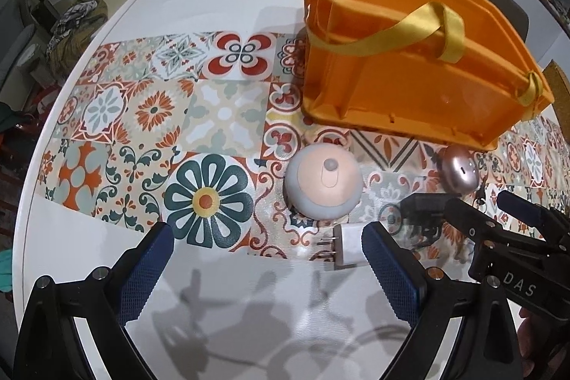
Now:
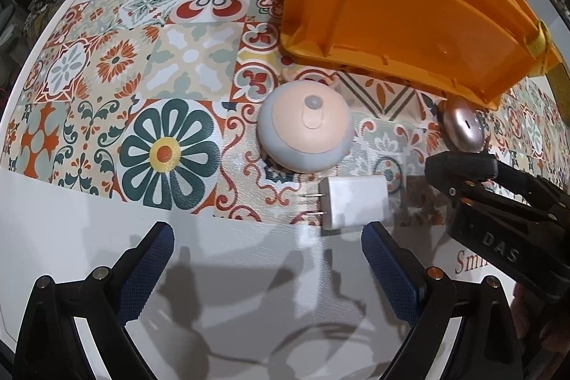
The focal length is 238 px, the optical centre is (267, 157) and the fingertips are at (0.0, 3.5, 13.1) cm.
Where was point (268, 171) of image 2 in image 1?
[292, 218]
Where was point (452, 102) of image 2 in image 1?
[450, 150]
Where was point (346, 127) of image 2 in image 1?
[356, 183]
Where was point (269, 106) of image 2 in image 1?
[295, 167]
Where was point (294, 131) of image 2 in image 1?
[315, 188]
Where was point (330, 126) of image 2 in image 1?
[344, 185]
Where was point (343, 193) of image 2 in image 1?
[352, 236]
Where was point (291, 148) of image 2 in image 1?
[313, 202]
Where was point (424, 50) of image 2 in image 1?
[426, 108]
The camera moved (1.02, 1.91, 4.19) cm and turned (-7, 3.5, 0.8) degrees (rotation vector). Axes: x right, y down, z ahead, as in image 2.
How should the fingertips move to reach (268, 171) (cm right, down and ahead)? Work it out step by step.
Same point in image 1: (292, 218)
Lens distortion: too large to triangulate
Estimated depth ~ 17.9 cm
Right of the camera = (x - centre x) * depth / focal length = (268 - 267) * 17.9 / 238 = 0.1 cm
Down from the camera = (y - centre y) * depth / focal length = (171 - 157) * 17.9 / 238 = 1.1 cm
Offset = (right, down, depth) - fingertips = (0.1, 1.1, 17.9) - (0.0, 3.5, 13.1) = (0.1, -2.4, 4.8) cm
Is that point where the fingertips would close? no
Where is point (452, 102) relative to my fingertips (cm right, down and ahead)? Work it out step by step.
Same point in image 1: (450, 150)
Lens distortion: large, but it has little effect on this depth
Without the rotation = (450, 150) rotated by (7, -3.5, -0.8) degrees = (429, 119)
Shift in x = 429 - 452 = -23 px
Pixels from centre = 429 - 267 = 162 px
Depth = (focal length * move right - pixels from centre * move ahead) / shift = (238 * 1.02 - 162 * 4.19) / (-23) = (242.76 - 678.78) / (-23) = -436.02 / (-23) = 19.0 cm
Right of the camera ~ 19.5 cm
Down from the camera ~ -5.9 cm
Offset = (right, down, depth) - fingertips = (19.5, -5.9, 19.0) - (0.0, 3.5, 13.1) = (19.5, -9.4, 5.9) cm
Is that point where the fingertips would close? no
